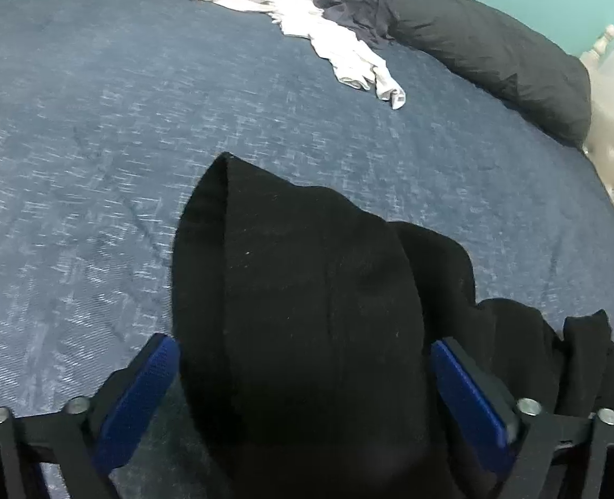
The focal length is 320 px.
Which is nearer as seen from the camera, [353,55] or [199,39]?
[199,39]

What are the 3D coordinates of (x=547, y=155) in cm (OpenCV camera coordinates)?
(64.8, -24.8, 67.1)

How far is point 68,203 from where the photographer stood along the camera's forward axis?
17.9cm

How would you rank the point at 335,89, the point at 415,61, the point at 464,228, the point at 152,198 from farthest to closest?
the point at 415,61 → the point at 335,89 → the point at 464,228 → the point at 152,198

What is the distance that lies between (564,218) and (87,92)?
80.3cm

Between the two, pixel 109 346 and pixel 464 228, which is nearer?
pixel 109 346

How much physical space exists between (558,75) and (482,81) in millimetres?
306

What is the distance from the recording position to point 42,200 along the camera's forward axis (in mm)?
170

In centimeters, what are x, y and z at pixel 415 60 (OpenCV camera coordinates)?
(25.0, -42.9, 62.2)

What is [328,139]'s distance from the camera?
12.63 inches

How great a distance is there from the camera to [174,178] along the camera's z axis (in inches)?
8.90

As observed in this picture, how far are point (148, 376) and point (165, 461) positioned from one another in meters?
0.091

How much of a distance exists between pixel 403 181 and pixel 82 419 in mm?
340

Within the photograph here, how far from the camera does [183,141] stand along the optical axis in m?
0.248

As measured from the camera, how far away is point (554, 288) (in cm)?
36.0

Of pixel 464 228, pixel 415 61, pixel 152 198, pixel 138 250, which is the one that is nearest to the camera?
pixel 138 250

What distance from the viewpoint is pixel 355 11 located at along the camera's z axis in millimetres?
535

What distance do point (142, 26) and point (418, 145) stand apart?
0.423 meters

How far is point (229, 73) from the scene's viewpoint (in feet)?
1.069

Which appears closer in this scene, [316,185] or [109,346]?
[109,346]

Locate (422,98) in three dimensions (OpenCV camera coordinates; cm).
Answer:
(20.6, -26.6, 50.6)

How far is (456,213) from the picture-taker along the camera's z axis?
0.345 m

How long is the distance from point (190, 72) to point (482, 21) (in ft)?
2.618
